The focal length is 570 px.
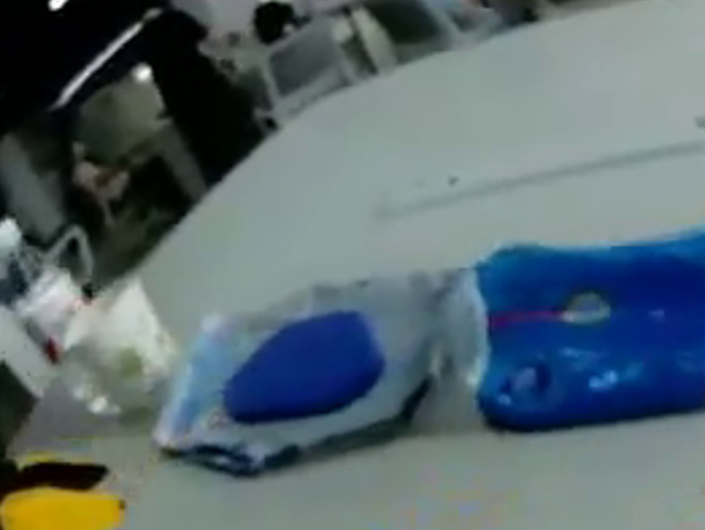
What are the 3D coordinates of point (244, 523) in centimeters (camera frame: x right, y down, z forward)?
(-6.0, 12.0, 25.7)

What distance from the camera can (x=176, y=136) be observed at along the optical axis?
13.563 feet

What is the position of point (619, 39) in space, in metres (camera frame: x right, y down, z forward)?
(0.301, -0.283, 0.599)

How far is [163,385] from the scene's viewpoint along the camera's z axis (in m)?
0.396

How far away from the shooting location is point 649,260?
208mm

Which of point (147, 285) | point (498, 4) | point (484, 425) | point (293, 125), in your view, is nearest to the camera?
point (484, 425)

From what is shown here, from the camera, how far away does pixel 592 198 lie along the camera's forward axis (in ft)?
1.073

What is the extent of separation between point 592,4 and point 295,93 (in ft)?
5.140

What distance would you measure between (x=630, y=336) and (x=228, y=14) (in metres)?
6.080

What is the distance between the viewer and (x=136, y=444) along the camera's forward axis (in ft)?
1.254

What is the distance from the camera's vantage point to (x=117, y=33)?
5.006m

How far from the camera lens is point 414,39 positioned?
2.242 m

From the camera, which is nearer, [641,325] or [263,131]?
[641,325]

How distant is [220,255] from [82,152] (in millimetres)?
4146

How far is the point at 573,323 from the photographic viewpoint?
221mm

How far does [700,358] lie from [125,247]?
4510 millimetres

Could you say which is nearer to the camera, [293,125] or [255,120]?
[293,125]

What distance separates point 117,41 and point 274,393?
18.822 feet

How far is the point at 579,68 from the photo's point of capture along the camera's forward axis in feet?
1.824

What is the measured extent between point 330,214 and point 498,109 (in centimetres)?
20.0

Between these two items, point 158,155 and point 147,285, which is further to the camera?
point 158,155

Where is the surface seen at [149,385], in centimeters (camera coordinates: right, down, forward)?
(-15.0, 7.9, 38.8)

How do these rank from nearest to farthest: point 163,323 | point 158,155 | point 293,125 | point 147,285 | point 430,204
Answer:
1. point 430,204
2. point 163,323
3. point 147,285
4. point 293,125
5. point 158,155
